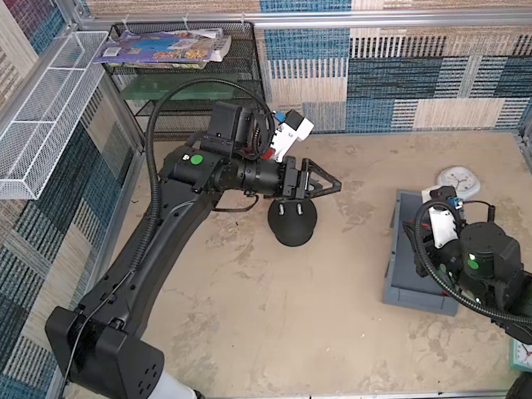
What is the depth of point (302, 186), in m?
0.61
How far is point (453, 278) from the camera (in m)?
0.61
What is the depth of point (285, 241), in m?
1.00
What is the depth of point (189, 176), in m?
0.53
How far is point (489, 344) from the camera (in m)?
0.85
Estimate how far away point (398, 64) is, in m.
1.09
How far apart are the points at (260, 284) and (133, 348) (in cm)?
52.6
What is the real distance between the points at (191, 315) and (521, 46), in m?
1.04
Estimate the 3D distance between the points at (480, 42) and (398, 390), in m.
0.84
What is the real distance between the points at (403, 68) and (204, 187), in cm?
77.1
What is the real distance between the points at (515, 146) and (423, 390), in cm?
76.0
